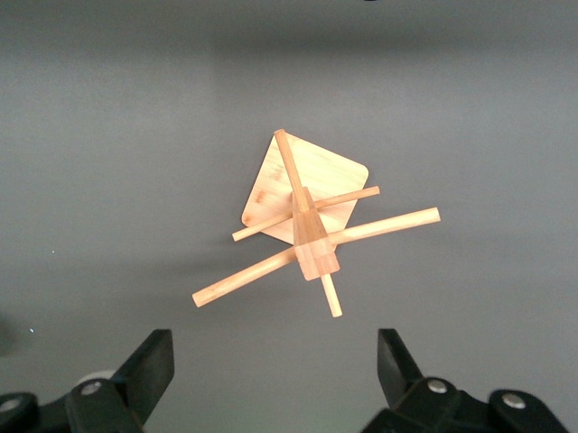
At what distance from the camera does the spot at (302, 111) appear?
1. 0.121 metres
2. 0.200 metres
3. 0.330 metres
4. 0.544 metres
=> 4
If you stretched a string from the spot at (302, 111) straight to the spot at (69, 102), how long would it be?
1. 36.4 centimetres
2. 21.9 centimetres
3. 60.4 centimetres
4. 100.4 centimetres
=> 1
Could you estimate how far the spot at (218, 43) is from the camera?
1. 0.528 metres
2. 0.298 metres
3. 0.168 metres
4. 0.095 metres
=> 1
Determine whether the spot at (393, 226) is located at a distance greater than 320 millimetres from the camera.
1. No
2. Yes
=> 1
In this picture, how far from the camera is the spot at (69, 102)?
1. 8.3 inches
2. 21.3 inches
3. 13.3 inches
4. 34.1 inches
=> 2
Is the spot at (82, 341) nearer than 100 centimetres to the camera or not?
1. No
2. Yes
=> 2
